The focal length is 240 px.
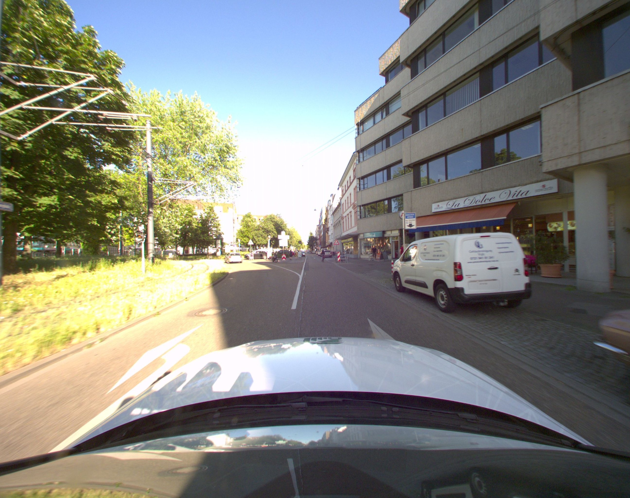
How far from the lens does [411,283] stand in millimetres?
7302

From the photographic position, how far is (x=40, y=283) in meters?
8.32

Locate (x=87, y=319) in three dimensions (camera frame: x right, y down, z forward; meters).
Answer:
(-4.86, 1.49, 4.93)

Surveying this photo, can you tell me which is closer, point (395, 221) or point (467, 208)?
point (467, 208)

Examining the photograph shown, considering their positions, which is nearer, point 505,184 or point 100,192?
point 505,184

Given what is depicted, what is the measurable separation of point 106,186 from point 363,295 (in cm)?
1552

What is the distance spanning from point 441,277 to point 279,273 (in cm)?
1129

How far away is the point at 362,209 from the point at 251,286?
26528mm

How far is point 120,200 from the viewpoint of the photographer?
612 inches

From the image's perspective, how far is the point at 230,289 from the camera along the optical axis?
372 inches

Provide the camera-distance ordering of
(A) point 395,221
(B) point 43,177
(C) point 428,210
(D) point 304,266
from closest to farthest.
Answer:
(B) point 43,177 → (C) point 428,210 → (D) point 304,266 → (A) point 395,221

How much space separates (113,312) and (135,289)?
16.3 feet

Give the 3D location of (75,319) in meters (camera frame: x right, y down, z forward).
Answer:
(-4.25, 1.25, 4.12)

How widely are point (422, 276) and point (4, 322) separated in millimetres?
9998

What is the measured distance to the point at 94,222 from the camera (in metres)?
12.7

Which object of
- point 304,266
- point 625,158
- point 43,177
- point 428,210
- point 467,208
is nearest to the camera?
point 625,158

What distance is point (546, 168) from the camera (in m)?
7.08

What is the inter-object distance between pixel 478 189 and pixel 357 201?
69.6 feet

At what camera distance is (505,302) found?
195 inches

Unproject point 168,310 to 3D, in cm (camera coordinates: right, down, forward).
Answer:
(-408, 168, 637)

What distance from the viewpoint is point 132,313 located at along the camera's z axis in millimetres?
5679

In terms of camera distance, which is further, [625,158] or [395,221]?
[395,221]

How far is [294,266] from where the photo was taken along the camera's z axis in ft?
72.0
